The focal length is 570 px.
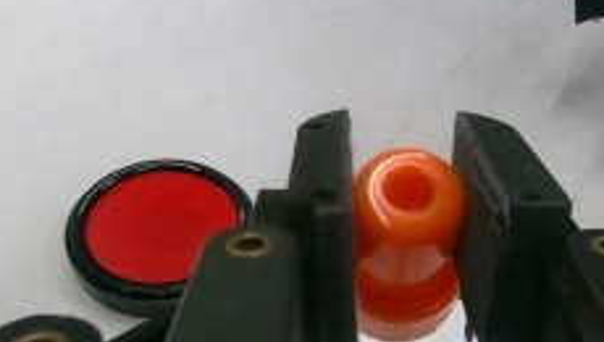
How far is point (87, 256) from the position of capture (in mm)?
204

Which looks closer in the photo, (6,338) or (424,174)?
(6,338)

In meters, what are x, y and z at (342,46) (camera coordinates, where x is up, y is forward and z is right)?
(0.073, 0.344, 0.025)

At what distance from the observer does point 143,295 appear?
195 mm

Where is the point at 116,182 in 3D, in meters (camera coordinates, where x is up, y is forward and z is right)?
(-0.005, 0.230, -0.071)

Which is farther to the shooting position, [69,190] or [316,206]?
[69,190]

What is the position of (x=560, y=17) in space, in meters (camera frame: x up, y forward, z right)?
(0.111, 0.404, 0.187)

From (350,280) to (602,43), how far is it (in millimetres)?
379

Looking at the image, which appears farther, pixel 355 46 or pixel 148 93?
pixel 355 46

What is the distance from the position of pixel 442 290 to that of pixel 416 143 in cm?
19.4

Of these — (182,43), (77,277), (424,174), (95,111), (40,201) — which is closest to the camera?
(424,174)

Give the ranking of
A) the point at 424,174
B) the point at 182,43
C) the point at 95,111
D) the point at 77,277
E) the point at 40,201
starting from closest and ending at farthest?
the point at 424,174
the point at 77,277
the point at 40,201
the point at 95,111
the point at 182,43

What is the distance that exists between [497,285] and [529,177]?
0.056 ft

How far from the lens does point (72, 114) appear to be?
27.5 centimetres

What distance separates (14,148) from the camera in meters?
0.256

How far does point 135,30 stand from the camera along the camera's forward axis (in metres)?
0.330

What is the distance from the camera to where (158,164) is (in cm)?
23.8

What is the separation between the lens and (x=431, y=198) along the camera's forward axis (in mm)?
95

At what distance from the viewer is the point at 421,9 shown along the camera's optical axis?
1.270ft

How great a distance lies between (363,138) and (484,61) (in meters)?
0.117

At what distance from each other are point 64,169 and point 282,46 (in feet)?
0.467

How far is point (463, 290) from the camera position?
9.3cm
